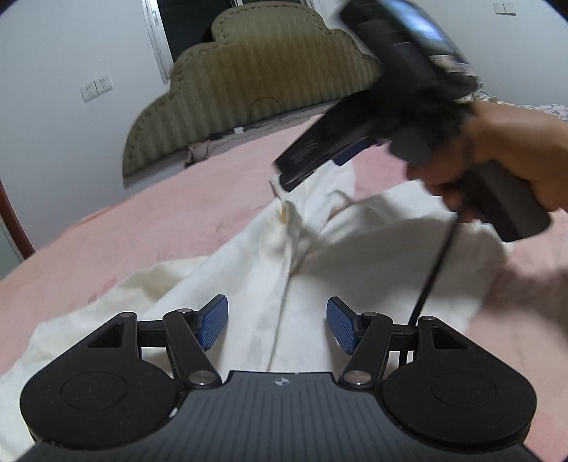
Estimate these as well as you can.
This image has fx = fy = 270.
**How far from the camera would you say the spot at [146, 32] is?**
Around 98.4 centimeters.

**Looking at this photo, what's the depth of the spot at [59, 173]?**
About 99.9 centimeters from the camera.

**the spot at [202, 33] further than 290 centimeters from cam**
No.

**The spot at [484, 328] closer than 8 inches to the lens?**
Yes.

